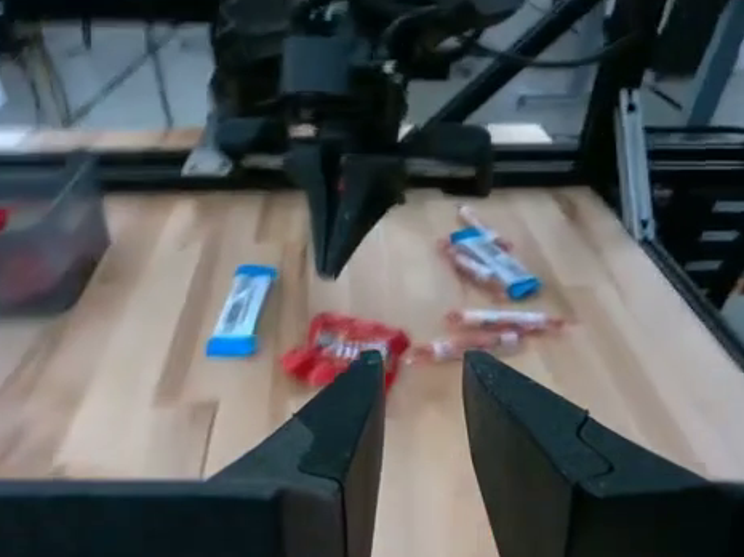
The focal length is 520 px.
Looking at the gripper, is the red packet at (x=343, y=335) off to its left or its right? Answer: Left
Give the depth of the red packet at (x=343, y=335) relative to the camera. Answer: 378 millimeters
